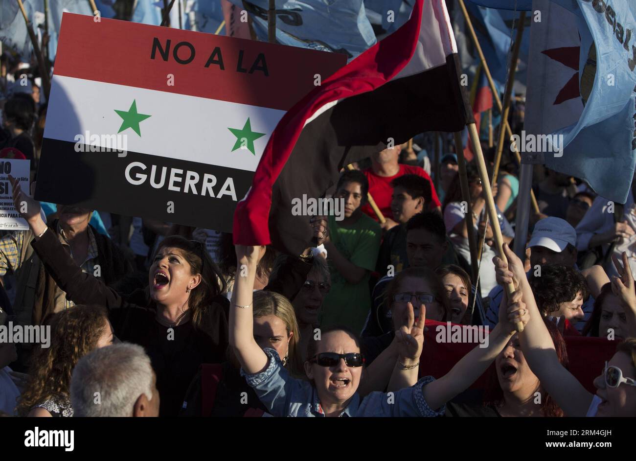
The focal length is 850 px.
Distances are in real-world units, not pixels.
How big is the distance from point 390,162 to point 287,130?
12.2 feet

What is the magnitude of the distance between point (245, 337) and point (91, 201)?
1.60 meters

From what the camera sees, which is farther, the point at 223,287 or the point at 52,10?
the point at 52,10

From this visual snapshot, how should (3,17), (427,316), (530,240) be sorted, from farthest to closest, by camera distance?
(3,17) → (530,240) → (427,316)

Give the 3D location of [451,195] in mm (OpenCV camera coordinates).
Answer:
(1183, -315, 7578)

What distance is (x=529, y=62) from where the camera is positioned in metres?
4.92

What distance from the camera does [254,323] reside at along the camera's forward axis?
3922mm

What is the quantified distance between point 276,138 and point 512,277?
3.75 ft

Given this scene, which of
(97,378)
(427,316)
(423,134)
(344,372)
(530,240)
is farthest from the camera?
(423,134)

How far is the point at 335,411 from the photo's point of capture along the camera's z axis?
350cm

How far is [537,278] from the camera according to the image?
4.76 meters

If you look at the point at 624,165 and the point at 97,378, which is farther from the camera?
the point at 624,165

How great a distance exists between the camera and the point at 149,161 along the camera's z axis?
4625mm

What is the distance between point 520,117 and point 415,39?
9571mm

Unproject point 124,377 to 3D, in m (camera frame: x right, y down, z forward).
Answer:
(-0.65, 0.50, 2.89)

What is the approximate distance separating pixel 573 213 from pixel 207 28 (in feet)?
18.2

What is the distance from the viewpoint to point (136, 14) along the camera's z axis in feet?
32.8

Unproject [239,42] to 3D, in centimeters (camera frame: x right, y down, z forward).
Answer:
(-44, -105, 477)

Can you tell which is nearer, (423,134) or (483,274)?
(483,274)

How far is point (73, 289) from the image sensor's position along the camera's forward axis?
4.27 meters

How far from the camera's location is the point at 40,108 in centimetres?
940

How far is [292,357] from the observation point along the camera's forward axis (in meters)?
4.07

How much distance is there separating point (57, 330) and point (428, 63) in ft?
6.86
